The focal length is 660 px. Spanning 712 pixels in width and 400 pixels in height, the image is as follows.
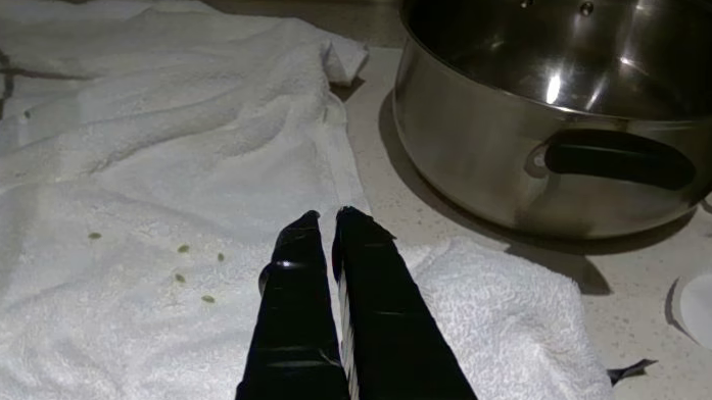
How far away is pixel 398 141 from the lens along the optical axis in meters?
0.548

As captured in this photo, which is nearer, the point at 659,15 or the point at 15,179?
the point at 15,179

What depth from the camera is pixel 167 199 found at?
46.1 cm

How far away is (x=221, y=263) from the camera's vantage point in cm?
41.2

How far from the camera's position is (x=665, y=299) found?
0.441 m

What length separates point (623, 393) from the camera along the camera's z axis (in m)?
0.383

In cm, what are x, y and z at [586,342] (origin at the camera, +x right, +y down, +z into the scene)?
(11.0, 6.9, 32.2)

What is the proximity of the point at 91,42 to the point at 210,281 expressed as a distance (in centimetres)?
32.4

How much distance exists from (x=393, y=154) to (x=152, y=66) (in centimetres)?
22.6

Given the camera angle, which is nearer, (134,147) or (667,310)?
(667,310)

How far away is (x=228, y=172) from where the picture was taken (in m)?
0.492

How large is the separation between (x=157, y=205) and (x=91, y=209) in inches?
1.80

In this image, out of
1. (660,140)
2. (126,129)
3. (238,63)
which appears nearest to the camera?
(660,140)

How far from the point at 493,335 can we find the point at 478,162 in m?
0.158

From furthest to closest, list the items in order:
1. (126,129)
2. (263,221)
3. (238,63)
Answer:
1. (238,63)
2. (126,129)
3. (263,221)

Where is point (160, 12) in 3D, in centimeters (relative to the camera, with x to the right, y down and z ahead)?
(-19.1, -18.1, 63.7)

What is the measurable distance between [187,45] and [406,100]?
241 mm

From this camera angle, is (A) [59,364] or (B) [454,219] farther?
(B) [454,219]

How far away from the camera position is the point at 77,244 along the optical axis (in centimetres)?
41.6

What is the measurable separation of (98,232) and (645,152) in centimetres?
33.0

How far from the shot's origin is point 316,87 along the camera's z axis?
1.819ft

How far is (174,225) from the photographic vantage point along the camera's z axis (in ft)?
1.430

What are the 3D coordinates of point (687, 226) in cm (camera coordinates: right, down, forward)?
(23.8, 2.0, 50.0)
